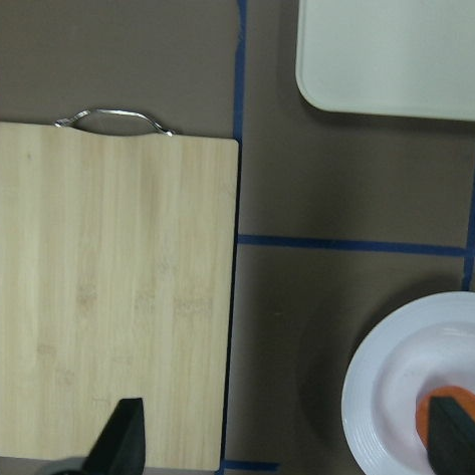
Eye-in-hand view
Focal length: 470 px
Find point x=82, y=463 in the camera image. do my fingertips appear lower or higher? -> The fingertips are higher in the camera image.
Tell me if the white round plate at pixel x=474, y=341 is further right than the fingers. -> Yes
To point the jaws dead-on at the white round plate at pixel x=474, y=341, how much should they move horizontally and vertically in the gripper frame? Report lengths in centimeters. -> Shift 21.5 centimeters right and 7.6 centimeters down.
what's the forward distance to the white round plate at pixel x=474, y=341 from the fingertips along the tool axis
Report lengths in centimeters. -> It's 30.2 centimeters.
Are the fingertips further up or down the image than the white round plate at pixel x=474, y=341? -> In the image, the fingertips appear further down.
